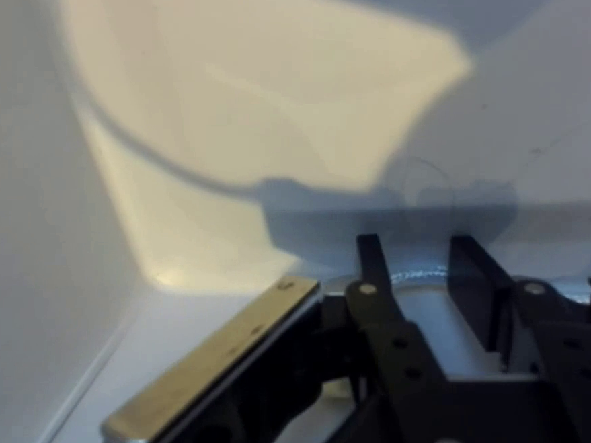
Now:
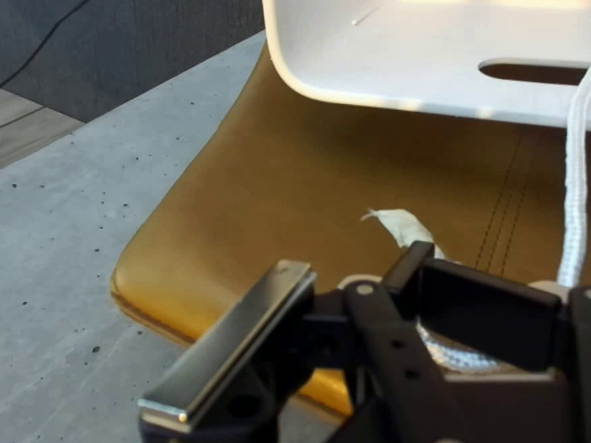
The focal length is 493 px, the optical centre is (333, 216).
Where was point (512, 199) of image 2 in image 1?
out of view
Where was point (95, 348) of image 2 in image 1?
out of view
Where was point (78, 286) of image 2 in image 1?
out of view
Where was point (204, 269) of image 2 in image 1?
out of view
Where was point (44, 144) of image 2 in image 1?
out of view
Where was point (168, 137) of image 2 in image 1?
out of view
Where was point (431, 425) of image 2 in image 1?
on the gripper
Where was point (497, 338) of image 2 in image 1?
moved
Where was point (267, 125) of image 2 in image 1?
out of view
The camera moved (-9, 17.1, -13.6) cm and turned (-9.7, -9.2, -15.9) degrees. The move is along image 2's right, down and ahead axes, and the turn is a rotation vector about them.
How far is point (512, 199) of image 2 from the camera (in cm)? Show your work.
Same point in image 1: out of view, so can't triangulate
Depth ≈ 26.8 cm
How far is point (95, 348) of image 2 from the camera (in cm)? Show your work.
Same point in image 1: out of view, so can't triangulate
Depth ≈ 36.6 cm
